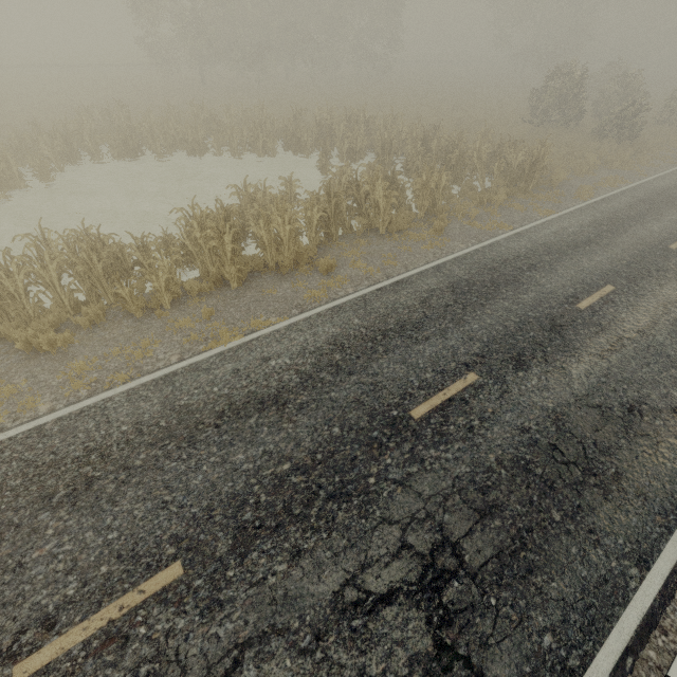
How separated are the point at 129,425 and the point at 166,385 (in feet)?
3.16

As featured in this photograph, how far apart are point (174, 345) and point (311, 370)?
328cm

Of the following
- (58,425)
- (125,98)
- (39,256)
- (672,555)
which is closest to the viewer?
(672,555)

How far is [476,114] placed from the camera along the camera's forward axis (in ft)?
83.7

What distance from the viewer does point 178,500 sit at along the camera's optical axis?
495cm

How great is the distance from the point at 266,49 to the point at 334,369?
34.9 m

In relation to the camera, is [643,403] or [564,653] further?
[643,403]

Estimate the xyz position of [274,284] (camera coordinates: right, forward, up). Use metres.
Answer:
(-1.79, 9.47, 1.52)

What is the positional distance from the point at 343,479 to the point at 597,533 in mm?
3719

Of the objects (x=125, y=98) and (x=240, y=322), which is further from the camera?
(x=125, y=98)

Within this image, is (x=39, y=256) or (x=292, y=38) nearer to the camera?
(x=39, y=256)

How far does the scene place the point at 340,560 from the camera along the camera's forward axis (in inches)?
176

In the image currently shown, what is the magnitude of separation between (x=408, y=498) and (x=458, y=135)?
691 inches

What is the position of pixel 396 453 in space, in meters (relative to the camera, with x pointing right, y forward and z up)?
(0.95, 5.59, -1.89)

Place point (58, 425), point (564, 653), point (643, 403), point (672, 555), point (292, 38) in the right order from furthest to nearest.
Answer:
point (292, 38), point (643, 403), point (58, 425), point (672, 555), point (564, 653)

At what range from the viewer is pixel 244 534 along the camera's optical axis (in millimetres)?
4645

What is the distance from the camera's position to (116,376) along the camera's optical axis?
692 cm

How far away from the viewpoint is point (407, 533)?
4734 millimetres

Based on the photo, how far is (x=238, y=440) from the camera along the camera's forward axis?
5676 millimetres

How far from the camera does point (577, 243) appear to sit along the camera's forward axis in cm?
1123

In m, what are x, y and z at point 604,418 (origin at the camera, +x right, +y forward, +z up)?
(4.92, 6.27, -1.48)

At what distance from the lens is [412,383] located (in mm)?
6672
